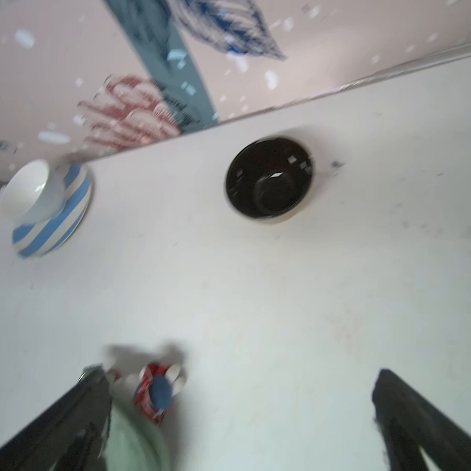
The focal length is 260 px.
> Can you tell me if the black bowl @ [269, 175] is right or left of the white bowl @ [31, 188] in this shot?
right
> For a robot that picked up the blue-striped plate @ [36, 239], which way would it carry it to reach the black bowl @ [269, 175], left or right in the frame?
right
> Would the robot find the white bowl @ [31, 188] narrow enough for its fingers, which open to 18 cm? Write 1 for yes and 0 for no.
1
